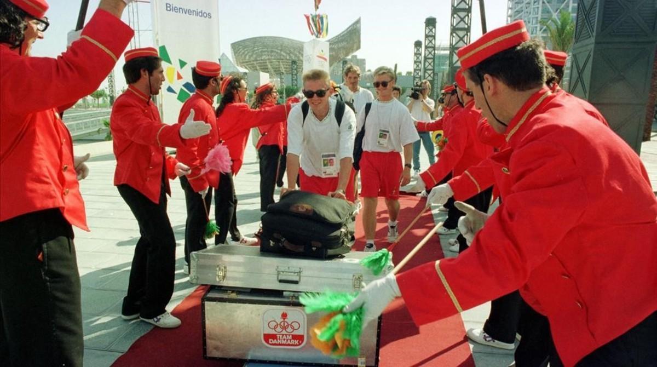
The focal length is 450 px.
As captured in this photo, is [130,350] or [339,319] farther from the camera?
[130,350]

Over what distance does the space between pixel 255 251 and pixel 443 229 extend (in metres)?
3.77

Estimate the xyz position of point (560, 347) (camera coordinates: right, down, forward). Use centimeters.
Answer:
(76, 54, 147)

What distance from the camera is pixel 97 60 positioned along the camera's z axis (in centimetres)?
161

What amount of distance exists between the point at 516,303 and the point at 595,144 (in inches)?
79.2

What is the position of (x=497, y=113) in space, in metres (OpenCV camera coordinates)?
(0.63, -0.26, 1.66)

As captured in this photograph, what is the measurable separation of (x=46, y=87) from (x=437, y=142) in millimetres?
6807

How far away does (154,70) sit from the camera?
10.8 feet

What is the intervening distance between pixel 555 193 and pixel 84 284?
13.5 ft

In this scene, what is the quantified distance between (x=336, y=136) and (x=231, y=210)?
1599 mm

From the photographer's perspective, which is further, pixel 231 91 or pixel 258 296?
pixel 231 91

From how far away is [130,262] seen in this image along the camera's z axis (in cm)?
468

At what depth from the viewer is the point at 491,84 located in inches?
62.3

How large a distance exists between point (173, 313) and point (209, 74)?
2186 mm

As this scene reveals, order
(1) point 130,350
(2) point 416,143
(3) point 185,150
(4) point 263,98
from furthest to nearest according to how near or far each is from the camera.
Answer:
(2) point 416,143
(4) point 263,98
(3) point 185,150
(1) point 130,350

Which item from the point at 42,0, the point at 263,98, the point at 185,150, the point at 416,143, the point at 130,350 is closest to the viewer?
the point at 42,0

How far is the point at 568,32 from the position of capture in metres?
30.3

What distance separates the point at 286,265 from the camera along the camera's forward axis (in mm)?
2477

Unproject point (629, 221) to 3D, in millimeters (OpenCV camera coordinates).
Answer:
(891, 113, 1330)

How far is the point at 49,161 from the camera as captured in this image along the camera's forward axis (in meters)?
1.83

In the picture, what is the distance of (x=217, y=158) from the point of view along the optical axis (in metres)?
4.11

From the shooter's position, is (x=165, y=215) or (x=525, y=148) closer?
(x=525, y=148)

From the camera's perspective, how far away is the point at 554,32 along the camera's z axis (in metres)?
31.5
